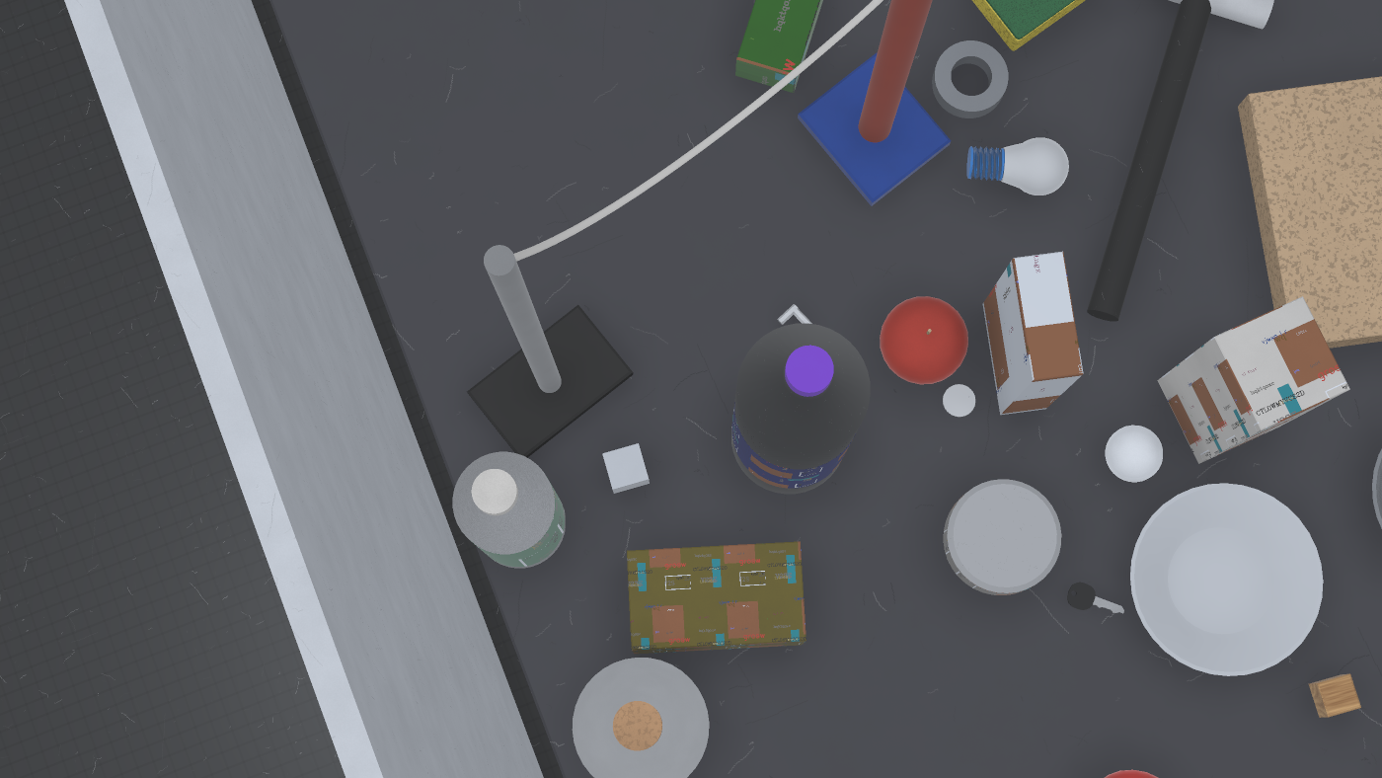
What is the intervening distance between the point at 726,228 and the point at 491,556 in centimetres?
32.0

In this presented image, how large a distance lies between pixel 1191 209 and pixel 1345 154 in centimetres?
12.1

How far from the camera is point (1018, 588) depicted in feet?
5.268

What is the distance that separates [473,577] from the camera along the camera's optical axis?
8.075ft

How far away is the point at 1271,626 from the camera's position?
63.95 inches

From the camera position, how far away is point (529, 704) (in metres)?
2.438

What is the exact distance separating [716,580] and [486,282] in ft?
0.996

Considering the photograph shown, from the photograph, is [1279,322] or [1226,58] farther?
[1226,58]

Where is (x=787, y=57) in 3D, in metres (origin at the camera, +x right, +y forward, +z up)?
(0.074, 1.660, 0.253)

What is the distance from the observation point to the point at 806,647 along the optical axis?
64.26 inches

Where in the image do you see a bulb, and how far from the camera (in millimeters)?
(1022, 165), 1651 millimeters

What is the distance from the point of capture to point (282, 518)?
4.165 feet

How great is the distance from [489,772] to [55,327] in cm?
95.1

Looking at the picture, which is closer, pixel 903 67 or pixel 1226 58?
pixel 903 67

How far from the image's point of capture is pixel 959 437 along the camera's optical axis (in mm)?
1657

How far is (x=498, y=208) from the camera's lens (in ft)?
5.532

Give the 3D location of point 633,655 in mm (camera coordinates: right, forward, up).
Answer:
(-43, 1632, -200)

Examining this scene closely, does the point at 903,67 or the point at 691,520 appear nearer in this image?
the point at 903,67
